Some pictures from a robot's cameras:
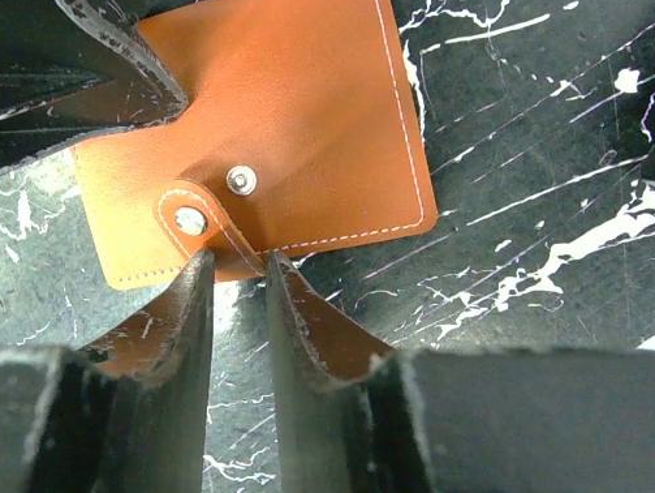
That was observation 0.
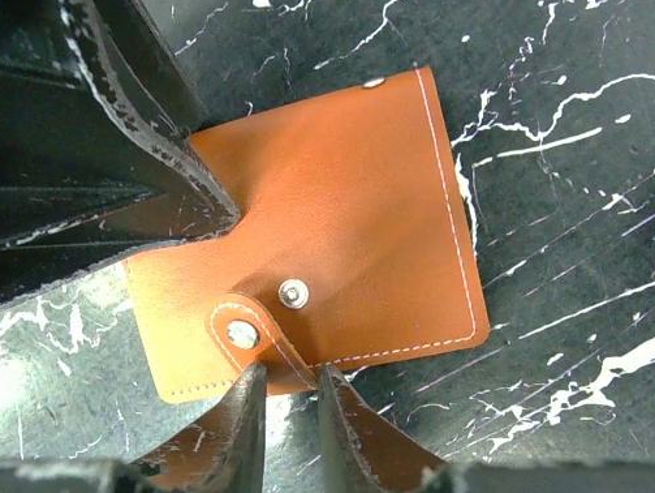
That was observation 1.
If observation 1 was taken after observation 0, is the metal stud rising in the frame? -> No
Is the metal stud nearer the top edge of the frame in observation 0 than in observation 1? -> Yes
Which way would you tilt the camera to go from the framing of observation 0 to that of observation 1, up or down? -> Up
